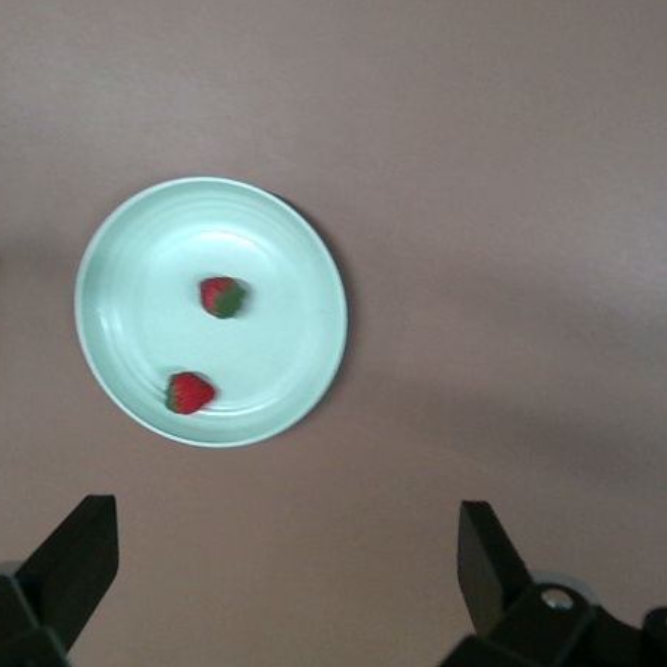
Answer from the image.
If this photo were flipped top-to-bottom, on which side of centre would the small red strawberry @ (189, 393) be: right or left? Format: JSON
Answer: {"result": "left"}
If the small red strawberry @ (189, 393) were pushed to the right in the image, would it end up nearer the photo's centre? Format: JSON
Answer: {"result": "yes"}
